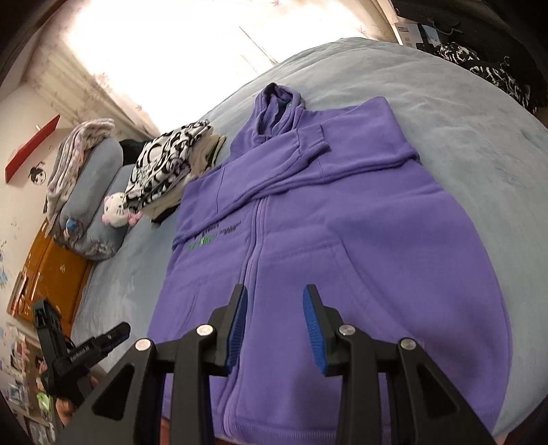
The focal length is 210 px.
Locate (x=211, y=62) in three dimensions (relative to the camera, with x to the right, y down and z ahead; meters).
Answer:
(-0.399, -1.091, 0.932)

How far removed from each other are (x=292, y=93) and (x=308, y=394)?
2.060ft

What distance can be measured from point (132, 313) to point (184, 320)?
28.5cm

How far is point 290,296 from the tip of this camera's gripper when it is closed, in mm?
88

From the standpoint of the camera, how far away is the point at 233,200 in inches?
14.93

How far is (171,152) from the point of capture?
0.48 meters

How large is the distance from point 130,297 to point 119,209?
478mm

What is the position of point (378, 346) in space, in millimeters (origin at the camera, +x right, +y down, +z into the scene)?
(41, 44, 68)

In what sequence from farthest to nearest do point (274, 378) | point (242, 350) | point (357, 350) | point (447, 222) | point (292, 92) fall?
point (292, 92) > point (242, 350) > point (274, 378) > point (447, 222) > point (357, 350)

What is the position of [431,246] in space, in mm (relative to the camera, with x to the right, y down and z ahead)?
(130, 9, 139)

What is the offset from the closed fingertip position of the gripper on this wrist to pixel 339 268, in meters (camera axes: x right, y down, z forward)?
(0.063, -0.004, 0.069)

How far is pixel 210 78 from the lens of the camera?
102.7 cm

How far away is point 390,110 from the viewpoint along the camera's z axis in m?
0.27

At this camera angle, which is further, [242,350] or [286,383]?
[242,350]

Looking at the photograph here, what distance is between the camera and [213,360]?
6.5 cm

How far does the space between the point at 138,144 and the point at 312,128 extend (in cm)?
137.1

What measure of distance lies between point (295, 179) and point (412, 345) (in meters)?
0.29

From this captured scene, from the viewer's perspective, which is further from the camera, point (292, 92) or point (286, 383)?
point (292, 92)

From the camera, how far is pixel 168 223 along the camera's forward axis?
0.57 meters

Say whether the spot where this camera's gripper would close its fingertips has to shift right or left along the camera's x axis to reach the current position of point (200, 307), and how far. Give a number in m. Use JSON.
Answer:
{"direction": "left", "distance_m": 0.106}

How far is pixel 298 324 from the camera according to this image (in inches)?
7.38

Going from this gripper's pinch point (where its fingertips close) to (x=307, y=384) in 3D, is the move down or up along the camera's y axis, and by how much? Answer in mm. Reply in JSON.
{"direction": "down", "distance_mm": 87}

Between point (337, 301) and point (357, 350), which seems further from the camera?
point (337, 301)

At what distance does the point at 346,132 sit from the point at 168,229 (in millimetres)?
510

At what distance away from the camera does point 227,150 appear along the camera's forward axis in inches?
22.83

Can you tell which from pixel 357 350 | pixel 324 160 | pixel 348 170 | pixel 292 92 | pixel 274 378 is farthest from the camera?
pixel 292 92

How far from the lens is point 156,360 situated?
0.199 ft
